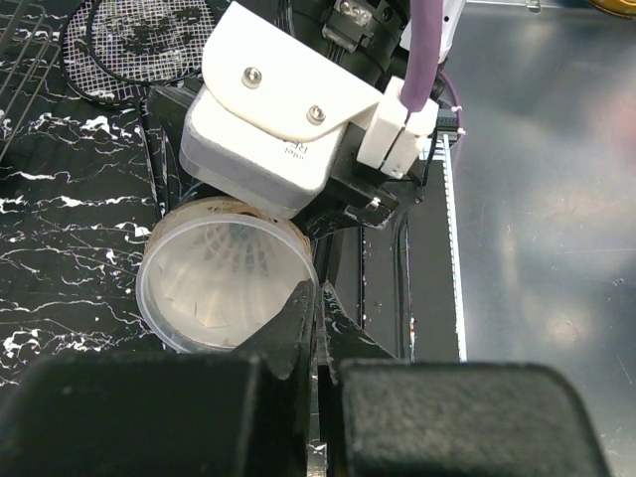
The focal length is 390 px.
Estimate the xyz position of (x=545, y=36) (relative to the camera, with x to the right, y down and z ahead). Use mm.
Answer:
(384, -350, 652)

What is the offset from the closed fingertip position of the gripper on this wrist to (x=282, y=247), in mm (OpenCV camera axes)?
(-12, -17, 3)

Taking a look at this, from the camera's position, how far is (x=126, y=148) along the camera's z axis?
552 mm

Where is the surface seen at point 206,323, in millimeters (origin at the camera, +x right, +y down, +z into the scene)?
(-47, 33, 159)

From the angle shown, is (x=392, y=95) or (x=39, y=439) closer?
(x=39, y=439)

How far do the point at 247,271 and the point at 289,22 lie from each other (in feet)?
0.357

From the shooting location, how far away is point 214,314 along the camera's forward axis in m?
0.160

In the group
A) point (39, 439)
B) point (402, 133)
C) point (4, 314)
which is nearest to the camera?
point (39, 439)

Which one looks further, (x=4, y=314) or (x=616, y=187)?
(x=616, y=187)

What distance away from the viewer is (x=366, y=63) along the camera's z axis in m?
0.177

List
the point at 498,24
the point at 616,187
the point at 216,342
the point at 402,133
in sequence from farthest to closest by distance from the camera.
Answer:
the point at 498,24 > the point at 616,187 > the point at 216,342 > the point at 402,133

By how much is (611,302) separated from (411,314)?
0.272 m

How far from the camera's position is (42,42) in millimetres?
605

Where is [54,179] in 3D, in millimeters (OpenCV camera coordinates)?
(-369, -87, 533)

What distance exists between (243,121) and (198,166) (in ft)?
0.071

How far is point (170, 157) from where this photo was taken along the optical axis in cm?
54.9

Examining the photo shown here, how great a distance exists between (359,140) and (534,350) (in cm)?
48.3

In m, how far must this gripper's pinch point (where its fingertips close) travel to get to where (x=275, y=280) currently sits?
0.020

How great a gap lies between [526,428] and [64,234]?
59.7 centimetres

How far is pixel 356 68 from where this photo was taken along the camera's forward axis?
0.175m

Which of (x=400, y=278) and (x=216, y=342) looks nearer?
(x=216, y=342)

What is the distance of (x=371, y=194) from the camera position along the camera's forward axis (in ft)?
0.386

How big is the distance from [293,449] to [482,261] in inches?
20.01

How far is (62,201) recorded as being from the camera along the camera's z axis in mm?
523

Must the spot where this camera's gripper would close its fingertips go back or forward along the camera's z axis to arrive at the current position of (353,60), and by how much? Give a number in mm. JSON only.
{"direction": "forward", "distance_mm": 23}

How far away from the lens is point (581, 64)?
636 mm

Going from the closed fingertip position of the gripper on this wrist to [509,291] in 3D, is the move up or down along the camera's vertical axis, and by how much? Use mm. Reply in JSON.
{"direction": "down", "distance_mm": 46}
